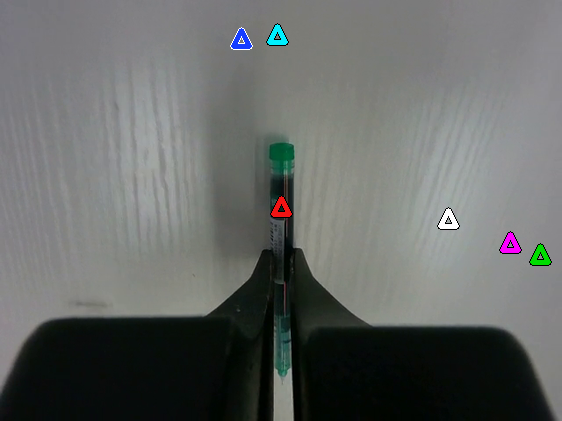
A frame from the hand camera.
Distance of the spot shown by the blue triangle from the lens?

11.4 cm.

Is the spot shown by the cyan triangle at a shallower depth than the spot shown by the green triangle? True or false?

True.

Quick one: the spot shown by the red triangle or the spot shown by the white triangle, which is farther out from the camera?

The spot shown by the white triangle.

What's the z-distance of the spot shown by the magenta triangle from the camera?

17.3 cm.

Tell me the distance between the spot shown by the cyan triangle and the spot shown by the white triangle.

11.0 cm.

